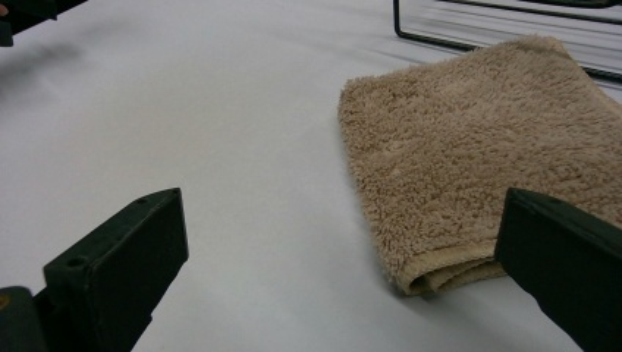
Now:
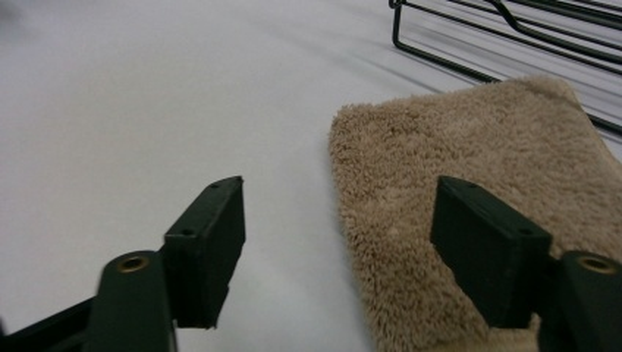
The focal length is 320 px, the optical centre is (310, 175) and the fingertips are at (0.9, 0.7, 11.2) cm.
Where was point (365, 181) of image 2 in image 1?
[370, 137]
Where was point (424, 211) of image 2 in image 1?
[423, 154]
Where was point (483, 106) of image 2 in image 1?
[477, 67]
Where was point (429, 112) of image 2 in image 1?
[426, 77]
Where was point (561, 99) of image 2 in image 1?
[550, 51]
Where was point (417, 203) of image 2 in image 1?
[417, 148]
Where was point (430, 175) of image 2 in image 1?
[429, 126]
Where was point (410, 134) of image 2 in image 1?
[410, 97]
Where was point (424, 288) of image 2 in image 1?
[424, 212]
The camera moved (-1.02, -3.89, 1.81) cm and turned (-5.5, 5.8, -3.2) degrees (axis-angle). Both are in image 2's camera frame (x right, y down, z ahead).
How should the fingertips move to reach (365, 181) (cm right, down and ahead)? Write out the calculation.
Same point in image 1: (370, 137)
Lens distortion: small
Without the rotation = (370, 137) rotated by (5.5, -5.8, 3.2) degrees = (341, 109)
Parallax in y = 109 - 181 = -72 px
Pixels from centre = 109 - 175 = -66 px
Depth = (focal length * move down - pixels from centre * move ahead) / parallax = (320 * (-3.89) - (-66) * 1.81) / (-72) = (-1244.8 - (-119.46)) / (-72) = -1125.34 / (-72) = 15.6 cm
Right of the camera = (x - centre x) * depth / focal length = (365 - 310) * 15.6 / 320 = 2.7 cm
Down from the camera = (y - centre y) * depth / focal length = (181 - 175) * 15.6 / 320 = 0.3 cm
Offset = (right, down, depth) - fingertips = (2.7, 0.3, 15.6) - (0.9, 0.7, 11.2) = (1.8, -0.4, 4.4) cm
Between the fingers? no
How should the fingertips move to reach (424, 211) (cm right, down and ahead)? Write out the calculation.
Same point in image 1: (423, 154)
Lens distortion: small
Without the rotation = (423, 154) rotated by (5.5, -5.8, 3.2) degrees = (390, 129)
Parallax in y = 129 - 211 = -82 px
Pixels from centre = 129 - 175 = -46 px
Depth = (focal length * move down - pixels from centre * move ahead) / parallax = (320 * (-3.89) - (-46) * 1.81) / (-82) = (-1244.8 - (-83.26)) / (-82) = -1161.54 / (-82) = 14.2 cm
Right of the camera = (x - centre x) * depth / focal length = (424 - 310) * 14.2 / 320 = 5.1 cm
Down from the camera = (y - centre y) * depth / focal length = (211 - 175) * 14.2 / 320 = 1.6 cm
Offset = (right, down, depth) - fingertips = (5.1, 1.6, 14.2) - (0.9, 0.7, 11.2) = (4.2, 0.9, 3.0) cm
Between the fingers? no
